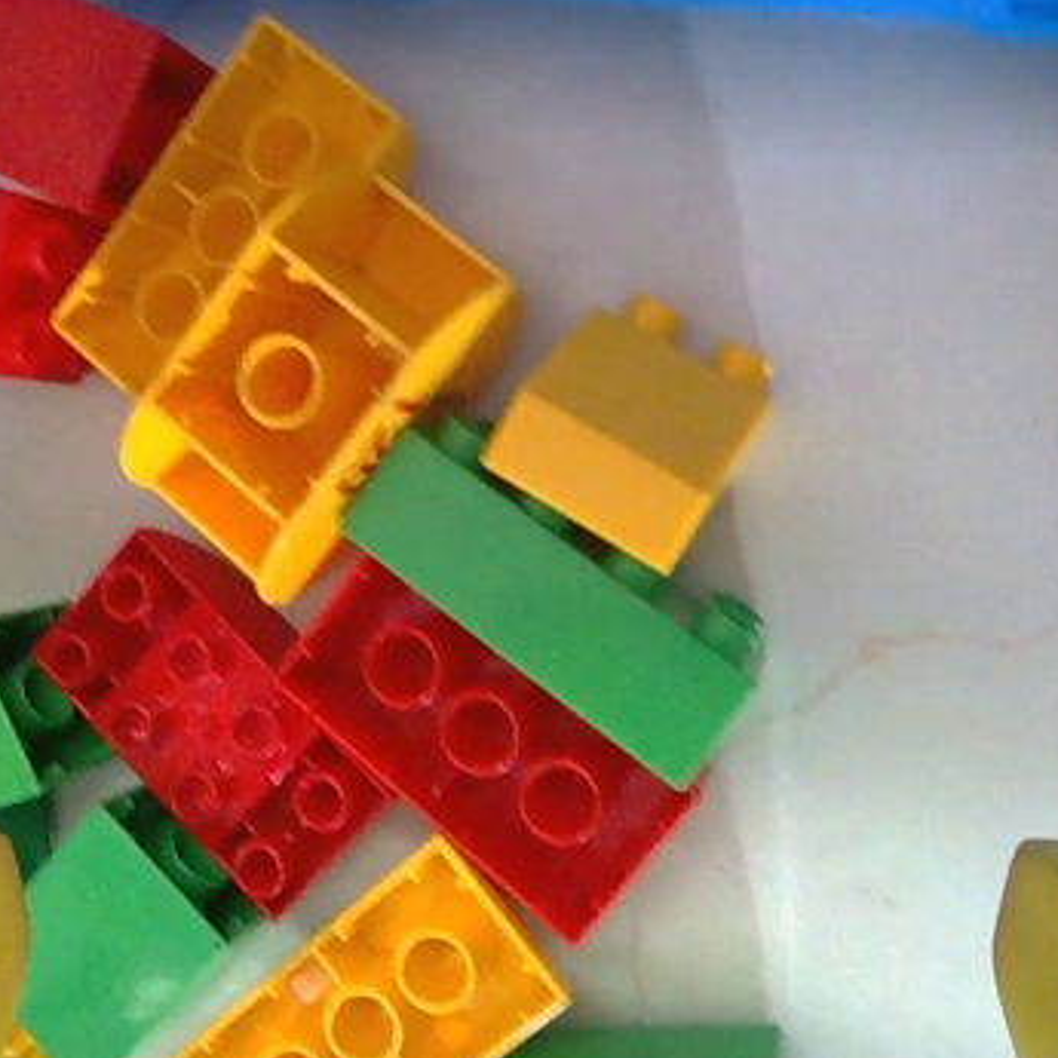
**Rotate this image 180 degrees: would the green brick @ (648,663) then appear lower than the yellow brick @ (630,433)?**
no

**If you slide a sheet of paper down over the printed photo from its top edge, which of the yellow brick @ (630,433) or the green brick @ (648,663) gets hidden first?**
the yellow brick

